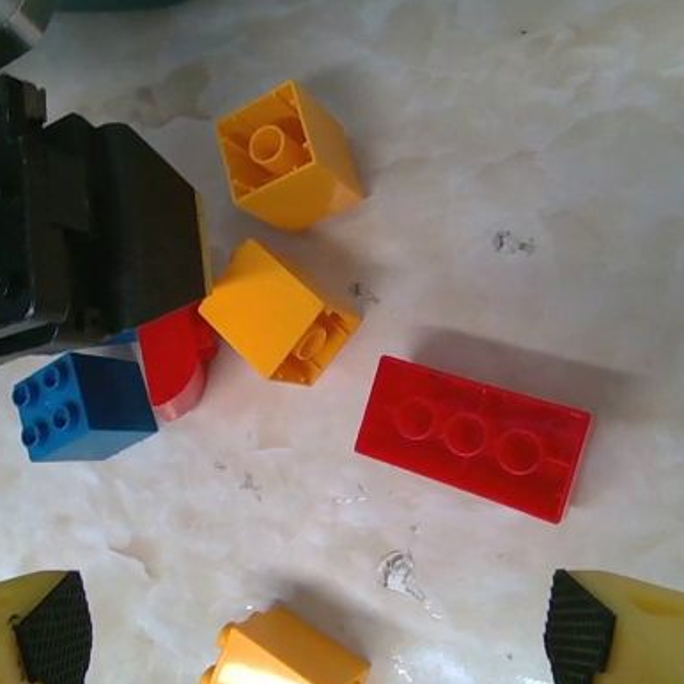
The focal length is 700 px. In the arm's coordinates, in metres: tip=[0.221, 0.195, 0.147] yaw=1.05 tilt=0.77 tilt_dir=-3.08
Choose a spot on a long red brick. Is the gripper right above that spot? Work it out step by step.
Long red brick: pixel (472, 436)
Going straight down, the gripper lands at: (526, 523)
Error right in the image ≈ -0.010 m
Error up in the image ≈ 0.026 m
Image right, in the arm's axes = (cos(yaw), sin(yaw)) = (cos(1.05), sin(1.05)) = (0.498, 0.867)
Image up, in the arm's axes = (-sin(yaw), cos(yaw)) = (-0.867, 0.498)
Move = error right × image right + error up × image up = -0.010 × (0.498, 0.867) + 0.026 × (-0.867, 0.498) = (-0.028, 0.004) m
Target = tip + move = (0.221, 0.195) + (-0.028, 0.004) = (0.193, 0.199) m
Length of the move = √((-0.028)² + 0.004²) = 0.028 m
Lined up (within 0.02 m)? 0.028 ≥ 0.02, so no
